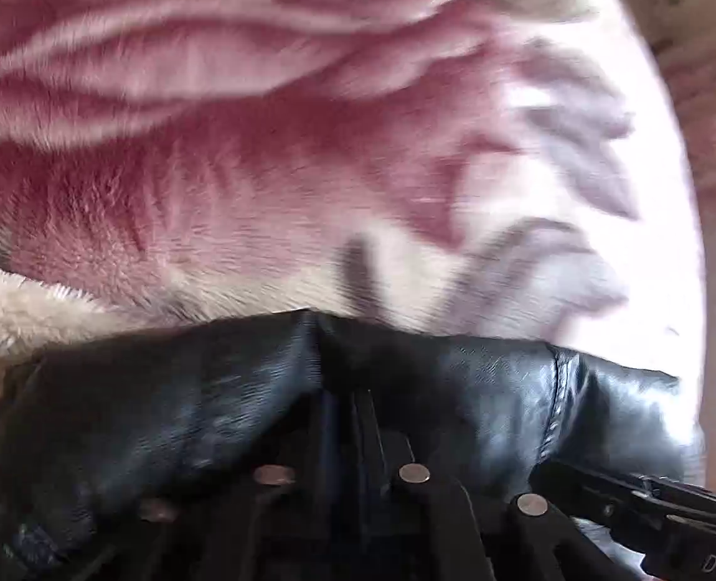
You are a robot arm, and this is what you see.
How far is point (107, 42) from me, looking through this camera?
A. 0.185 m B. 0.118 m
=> B.
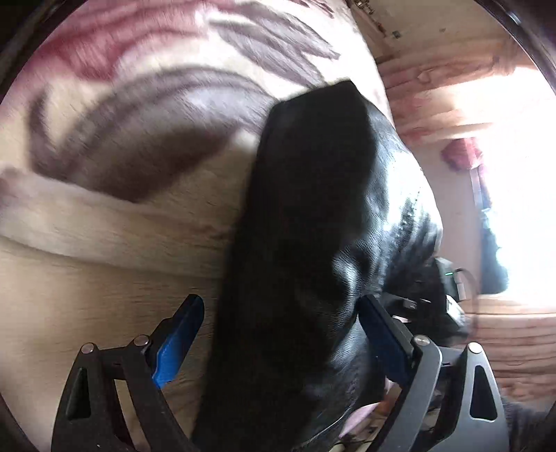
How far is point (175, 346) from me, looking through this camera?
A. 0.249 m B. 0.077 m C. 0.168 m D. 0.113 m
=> B.
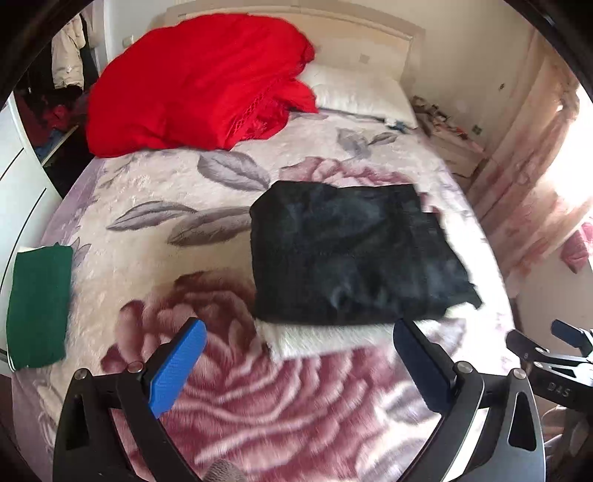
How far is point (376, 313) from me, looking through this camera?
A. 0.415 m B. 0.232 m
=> B.
